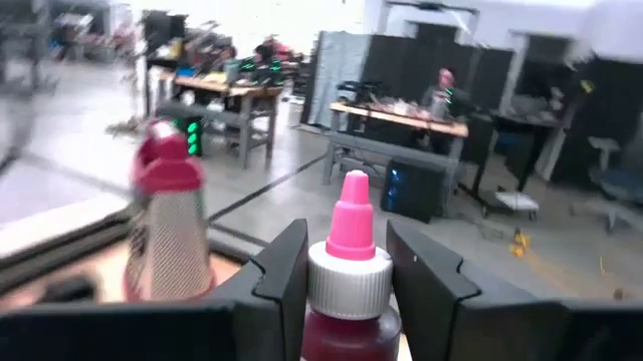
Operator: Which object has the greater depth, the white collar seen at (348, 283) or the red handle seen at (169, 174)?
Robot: red handle
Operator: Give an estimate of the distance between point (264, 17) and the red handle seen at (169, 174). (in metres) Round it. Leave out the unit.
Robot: 4.9
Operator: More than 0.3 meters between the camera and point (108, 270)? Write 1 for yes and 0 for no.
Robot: 1
